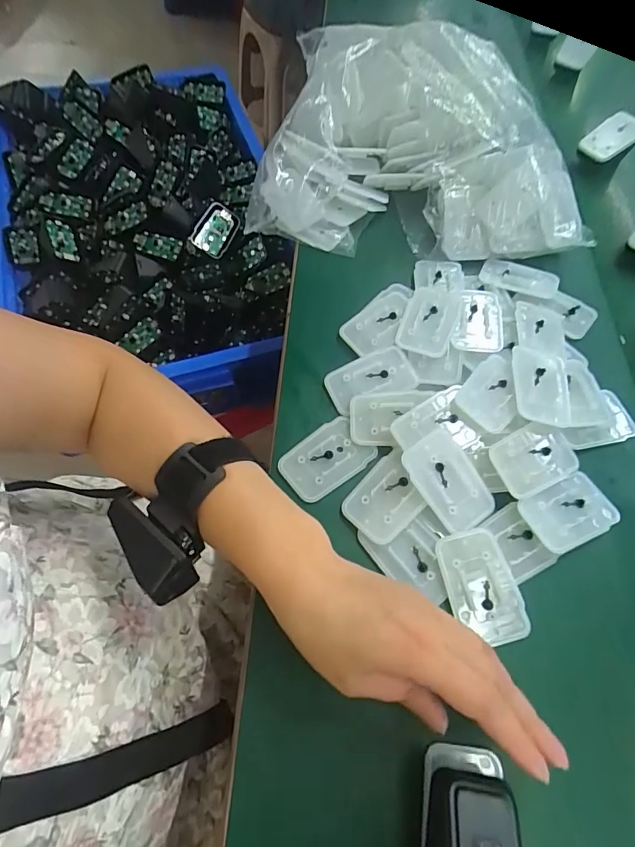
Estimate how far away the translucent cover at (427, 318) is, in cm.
37.3
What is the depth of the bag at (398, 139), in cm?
43.0
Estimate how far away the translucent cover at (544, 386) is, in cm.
33.7
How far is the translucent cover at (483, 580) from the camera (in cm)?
28.9
